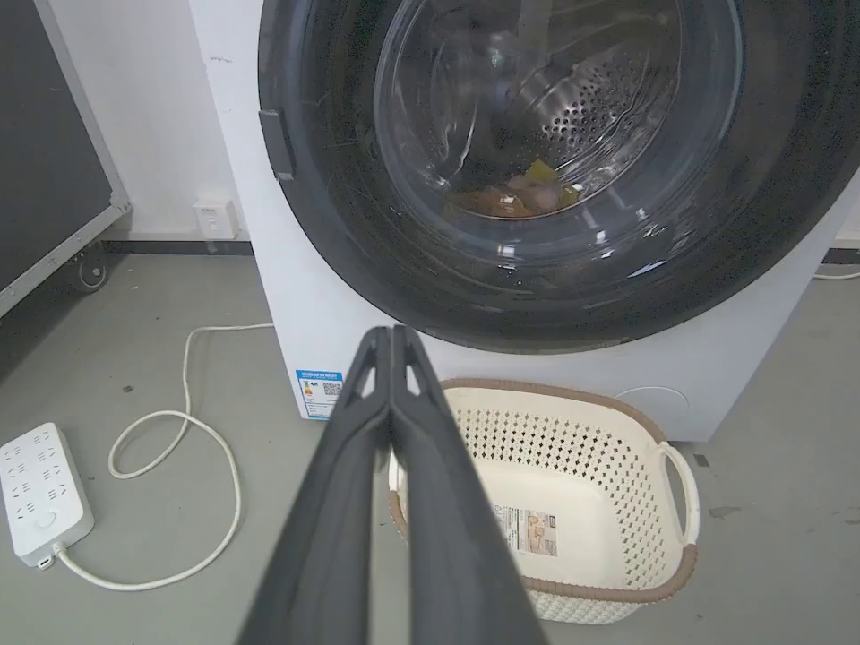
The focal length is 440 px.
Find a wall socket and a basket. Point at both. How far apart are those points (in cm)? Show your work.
Wall socket: pixel (214, 213), depth ~ 110.7 cm
Basket: pixel (572, 453), depth ~ 60.2 cm
Offset across the image ~ 83.4 cm
Depth offset = 110.7 - 60.2 = 50.5 cm
Distance = sqrt(offset across the image**2 + depth offset**2) = sqrt(83.4**2 + 50.5**2) = 97.5 cm
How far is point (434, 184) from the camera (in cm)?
46.4
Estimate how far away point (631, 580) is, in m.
0.484
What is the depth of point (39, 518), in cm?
59.9
